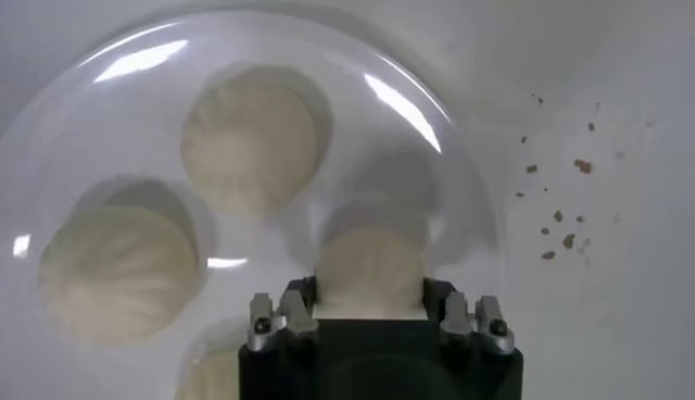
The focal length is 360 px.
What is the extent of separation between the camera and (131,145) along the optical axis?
0.22m

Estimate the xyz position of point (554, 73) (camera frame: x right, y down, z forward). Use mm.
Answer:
(148, -93, 257)

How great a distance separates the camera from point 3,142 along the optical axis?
0.20m

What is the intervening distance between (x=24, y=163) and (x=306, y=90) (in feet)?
0.55

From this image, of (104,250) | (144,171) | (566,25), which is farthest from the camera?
(566,25)

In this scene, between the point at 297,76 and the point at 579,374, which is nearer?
the point at 297,76

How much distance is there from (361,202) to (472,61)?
0.13 metres

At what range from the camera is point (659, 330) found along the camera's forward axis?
10.76 inches

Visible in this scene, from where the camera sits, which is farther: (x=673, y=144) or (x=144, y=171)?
(x=673, y=144)

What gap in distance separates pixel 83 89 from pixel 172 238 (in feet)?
0.32

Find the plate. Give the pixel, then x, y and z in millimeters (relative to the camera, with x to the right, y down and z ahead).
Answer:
(75, 92), at (-158, -62, 202)

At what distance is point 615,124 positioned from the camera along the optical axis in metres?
0.26

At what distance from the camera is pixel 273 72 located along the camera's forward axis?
0.717 ft

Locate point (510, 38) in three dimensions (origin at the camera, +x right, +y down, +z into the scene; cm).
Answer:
(11.4, -11.6, 25.2)

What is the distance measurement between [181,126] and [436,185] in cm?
16.8

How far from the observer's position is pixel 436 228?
9.63 inches

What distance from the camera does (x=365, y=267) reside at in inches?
9.08

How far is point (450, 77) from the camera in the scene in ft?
0.81
